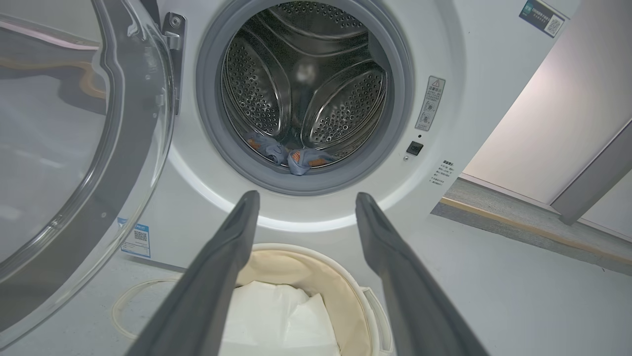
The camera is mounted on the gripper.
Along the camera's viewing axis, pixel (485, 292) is 0.879 meters out.
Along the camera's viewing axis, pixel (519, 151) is 1.369 meters out.
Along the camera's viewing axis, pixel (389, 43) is 0.325 meters out.
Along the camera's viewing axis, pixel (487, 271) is 0.988 meters out.
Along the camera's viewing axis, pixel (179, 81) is 0.349 meters out.
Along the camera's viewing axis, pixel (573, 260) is 1.311 meters out.
